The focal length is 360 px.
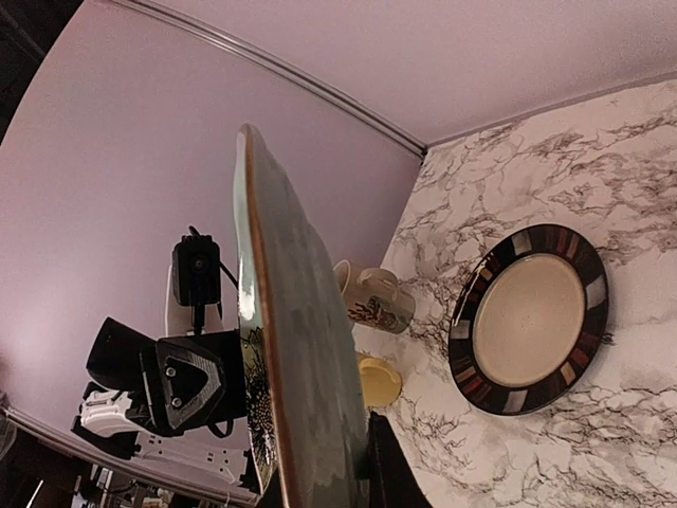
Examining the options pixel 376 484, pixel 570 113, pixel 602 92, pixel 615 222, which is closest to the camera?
pixel 376 484

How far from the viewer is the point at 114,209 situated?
68.7 cm

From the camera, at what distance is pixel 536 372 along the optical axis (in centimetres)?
32.2

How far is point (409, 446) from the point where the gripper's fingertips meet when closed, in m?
0.435

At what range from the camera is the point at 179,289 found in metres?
0.263

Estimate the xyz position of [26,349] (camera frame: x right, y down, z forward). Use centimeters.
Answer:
(-70.5, 22.8, 62.5)

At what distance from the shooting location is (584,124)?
1.274 ft

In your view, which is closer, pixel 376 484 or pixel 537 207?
pixel 376 484

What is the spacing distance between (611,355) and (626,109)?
30.0 cm

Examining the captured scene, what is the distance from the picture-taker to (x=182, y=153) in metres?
0.728

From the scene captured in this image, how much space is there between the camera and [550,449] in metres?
0.272

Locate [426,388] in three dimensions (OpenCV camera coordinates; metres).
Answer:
(0.139, 0.195, 0.482)

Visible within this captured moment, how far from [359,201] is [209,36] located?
534 mm

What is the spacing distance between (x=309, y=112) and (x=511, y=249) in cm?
57.4

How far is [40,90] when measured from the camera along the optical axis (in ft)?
1.985

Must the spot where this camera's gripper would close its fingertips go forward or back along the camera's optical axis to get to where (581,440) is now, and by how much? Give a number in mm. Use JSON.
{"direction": "forward", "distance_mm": 153}

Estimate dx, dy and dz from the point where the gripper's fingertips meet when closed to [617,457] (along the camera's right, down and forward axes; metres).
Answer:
(0.243, 0.123, 0.113)

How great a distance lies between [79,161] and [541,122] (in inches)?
35.17

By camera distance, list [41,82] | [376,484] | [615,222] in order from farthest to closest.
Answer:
[41,82], [615,222], [376,484]

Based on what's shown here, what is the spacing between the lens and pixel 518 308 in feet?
1.268

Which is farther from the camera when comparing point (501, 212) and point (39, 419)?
point (39, 419)

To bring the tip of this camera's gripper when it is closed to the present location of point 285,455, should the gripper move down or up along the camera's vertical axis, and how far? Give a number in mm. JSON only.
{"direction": "up", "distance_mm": 21}

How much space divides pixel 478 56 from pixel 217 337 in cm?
52.4

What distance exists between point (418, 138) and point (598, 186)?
54.6 centimetres

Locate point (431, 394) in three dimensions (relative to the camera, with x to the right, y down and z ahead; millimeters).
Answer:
(142, 198, 469)

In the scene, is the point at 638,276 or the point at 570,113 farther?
the point at 570,113

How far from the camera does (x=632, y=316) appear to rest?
254 millimetres
